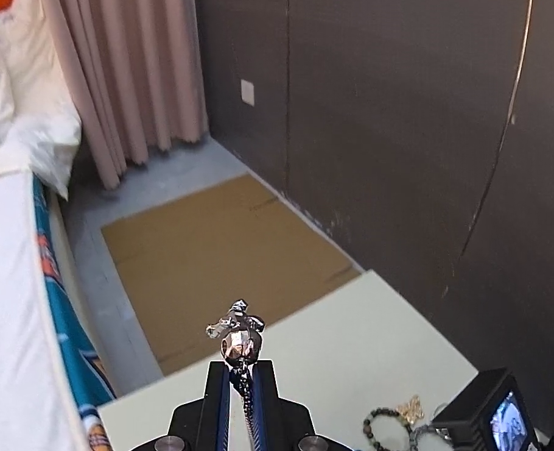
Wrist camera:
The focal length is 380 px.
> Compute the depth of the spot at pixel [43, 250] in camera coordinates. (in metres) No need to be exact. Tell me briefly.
0.63 m, roughly.
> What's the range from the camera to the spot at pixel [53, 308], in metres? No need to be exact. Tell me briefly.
Depth: 0.51 m.
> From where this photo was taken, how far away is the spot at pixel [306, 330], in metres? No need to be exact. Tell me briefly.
Close to 0.49 m.
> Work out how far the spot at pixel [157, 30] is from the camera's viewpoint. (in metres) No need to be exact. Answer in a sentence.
That's 1.39 m.
